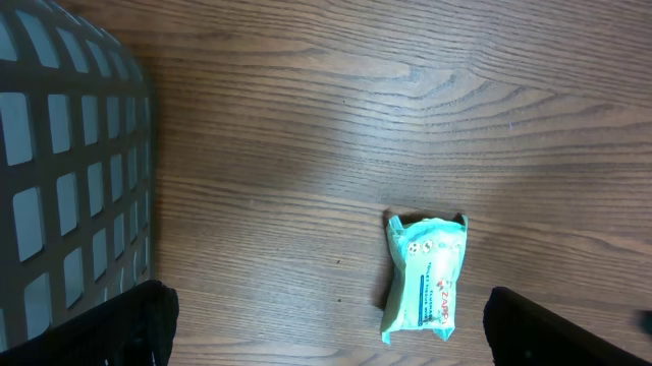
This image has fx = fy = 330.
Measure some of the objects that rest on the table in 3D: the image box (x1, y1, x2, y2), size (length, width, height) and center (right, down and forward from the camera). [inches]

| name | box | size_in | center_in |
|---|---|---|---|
| light blue snack packet | [381, 216, 468, 344] | [4.4, 2.8, 1.5] | [3.4, 3.4, 11.8] |

